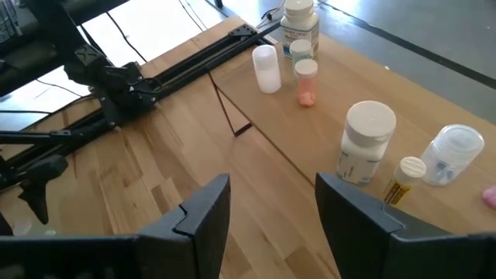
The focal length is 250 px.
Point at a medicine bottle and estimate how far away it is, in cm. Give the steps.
Location: (305, 67)
Endpoints: (297, 82), (316, 82)
Span in the image = 316 - 297 = 19 px
Actual span: about 2.4 cm
Distance from the camera = focal length * actual span / span in the image = 250 * 2.4 / 19 = 31.6 cm
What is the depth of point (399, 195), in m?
0.223
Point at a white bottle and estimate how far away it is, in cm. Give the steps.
Location: (300, 18)
Endpoints: (282, 28), (318, 28)
Span in the image = 318 - 282 = 36 px
Actual span: about 5.0 cm
Distance from the camera = focal length * actual span / span in the image = 250 * 5.0 / 36 = 34.7 cm
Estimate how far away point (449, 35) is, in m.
1.792
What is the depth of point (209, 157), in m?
0.506
